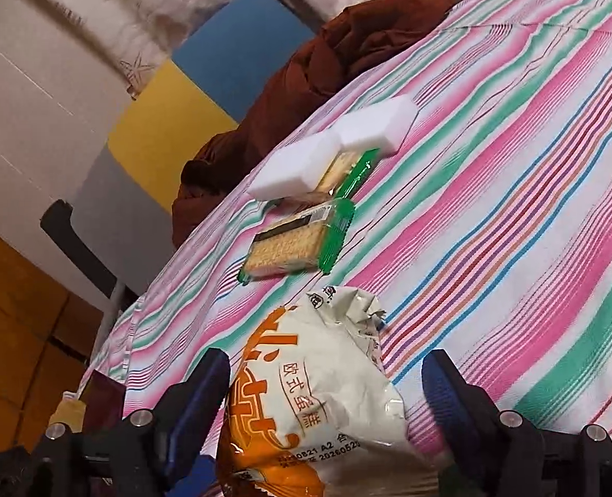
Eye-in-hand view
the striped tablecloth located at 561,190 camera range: 4.6 inches
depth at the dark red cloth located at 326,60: 17.4 inches
